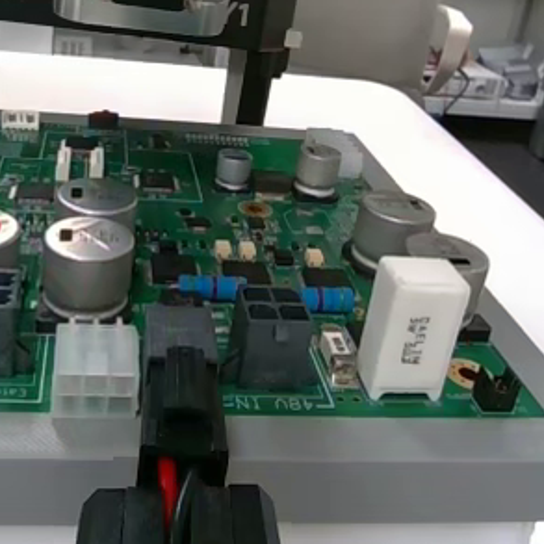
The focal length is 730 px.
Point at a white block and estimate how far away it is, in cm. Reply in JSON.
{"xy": [409, 322], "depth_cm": 12.9}
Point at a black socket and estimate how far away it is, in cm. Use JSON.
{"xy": [182, 333], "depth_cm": 13.0}
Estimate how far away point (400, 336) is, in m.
0.130
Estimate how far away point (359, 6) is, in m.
1.825
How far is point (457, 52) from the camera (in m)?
1.606
